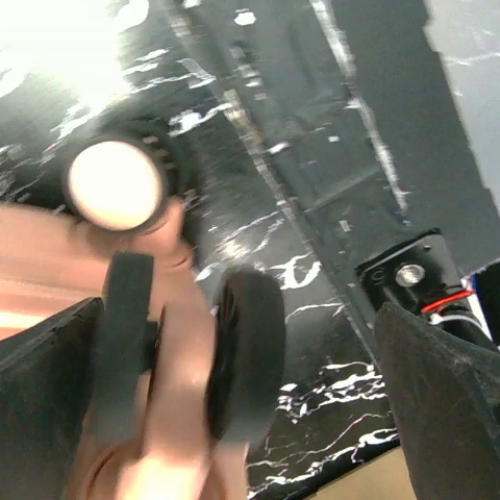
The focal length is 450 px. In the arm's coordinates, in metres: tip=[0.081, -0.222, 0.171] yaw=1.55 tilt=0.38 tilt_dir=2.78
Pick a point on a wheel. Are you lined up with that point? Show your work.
Wheel: at (243, 388)
Going straight down, the gripper lands at: (238, 307)
Error right in the picture ≈ -0.002 m
Error up in the picture ≈ -0.005 m
Picture right, in the arm's axes = (cos(yaw), sin(yaw)) = (cos(1.55), sin(1.55)) = (0.021, 1.000)
Picture up, in the arm's axes = (-sin(yaw), cos(yaw)) = (-1.000, 0.021)
Move = error right · picture right + error up · picture up = -0.002 · (0.021, 1.000) + (-0.005) · (-1.000, 0.021) = (0.005, -0.002) m
Target = tip + move = (0.081, -0.222) + (0.005, -0.002) = (0.086, -0.224) m
Length of the move = √(0.005² + (-0.002)²) = 0.005 m
Lined up (within 0.02 m)? 0.005 < 0.02, so yes
